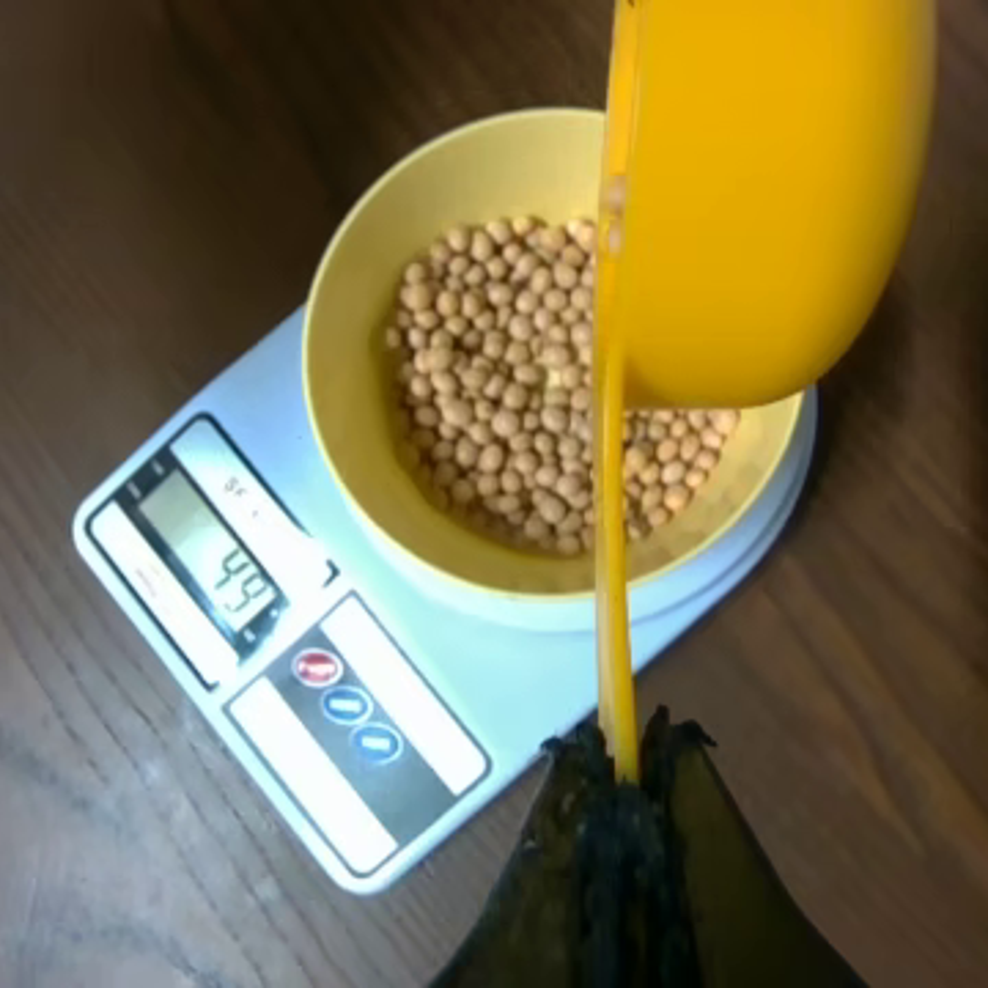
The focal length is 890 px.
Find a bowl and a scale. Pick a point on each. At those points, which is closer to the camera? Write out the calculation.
Bowl: at (514, 163), depth ≈ 22.9 cm
Scale: at (385, 695), depth ≈ 26.3 cm
Compare the depths: 22.9 < 26.3
Closer to the camera: bowl
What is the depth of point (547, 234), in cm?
24.9
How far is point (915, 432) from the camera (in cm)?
28.9
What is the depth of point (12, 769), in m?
0.284
